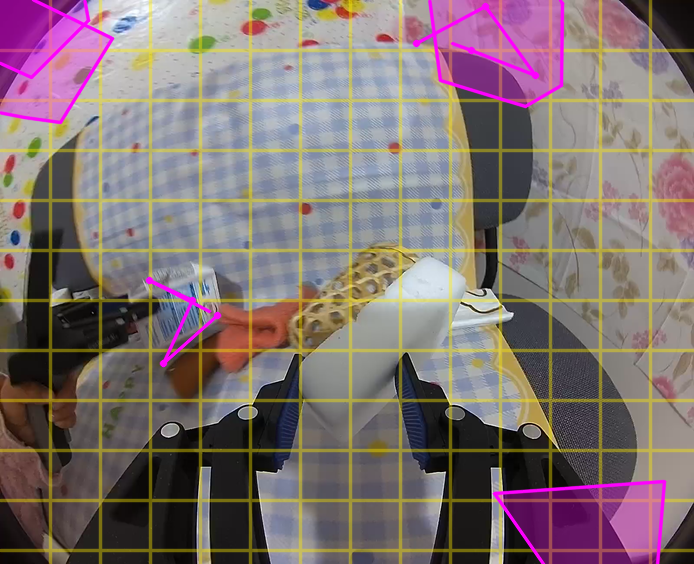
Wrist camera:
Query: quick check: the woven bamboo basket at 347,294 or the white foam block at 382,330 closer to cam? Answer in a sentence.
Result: It's the white foam block.
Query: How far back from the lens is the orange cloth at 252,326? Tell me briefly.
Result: Approximately 24.7 centimetres.
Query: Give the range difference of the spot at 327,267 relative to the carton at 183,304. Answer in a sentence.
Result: The spot at 327,267 is farther by 10.1 centimetres.
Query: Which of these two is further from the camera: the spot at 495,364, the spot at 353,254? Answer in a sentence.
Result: The spot at 353,254 is farther.
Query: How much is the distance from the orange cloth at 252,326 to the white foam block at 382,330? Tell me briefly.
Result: Somewhere around 17.2 centimetres.
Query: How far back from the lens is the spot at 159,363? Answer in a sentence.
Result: It's roughly 24.9 centimetres from the lens.
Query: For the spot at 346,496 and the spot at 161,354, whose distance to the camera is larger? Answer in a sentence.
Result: It's the spot at 161,354.
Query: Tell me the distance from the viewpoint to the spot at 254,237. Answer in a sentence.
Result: That's 31.7 centimetres.
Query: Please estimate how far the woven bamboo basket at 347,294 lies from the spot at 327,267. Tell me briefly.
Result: Best guess: 12.4 centimetres.
